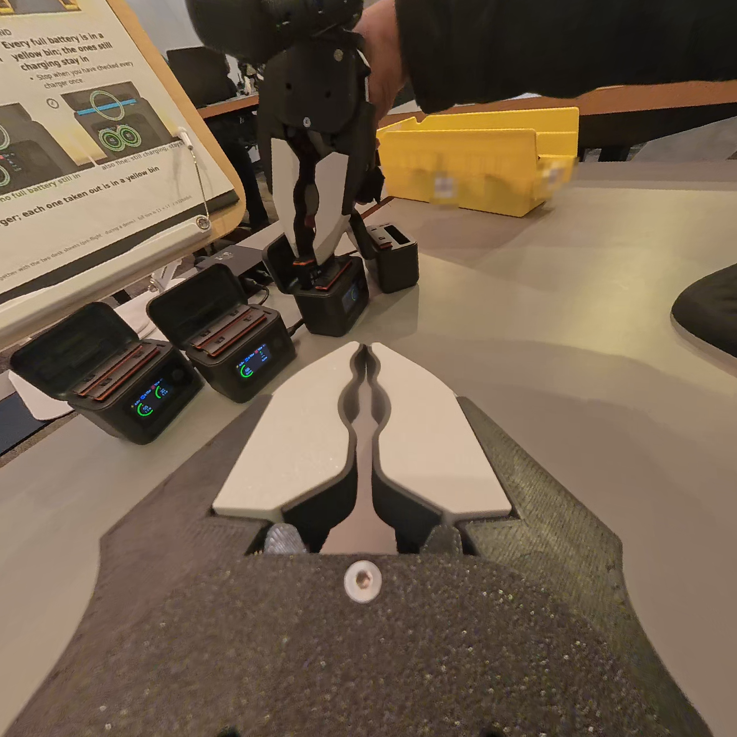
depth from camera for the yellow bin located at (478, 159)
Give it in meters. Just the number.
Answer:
0.419
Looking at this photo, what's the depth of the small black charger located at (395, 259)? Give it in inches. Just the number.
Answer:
12.8
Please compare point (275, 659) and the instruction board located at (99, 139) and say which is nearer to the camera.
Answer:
point (275, 659)
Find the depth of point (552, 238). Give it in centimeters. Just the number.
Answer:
37.8
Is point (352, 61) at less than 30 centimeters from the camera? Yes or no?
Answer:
yes
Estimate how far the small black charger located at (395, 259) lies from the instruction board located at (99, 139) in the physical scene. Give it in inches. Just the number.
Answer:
10.7
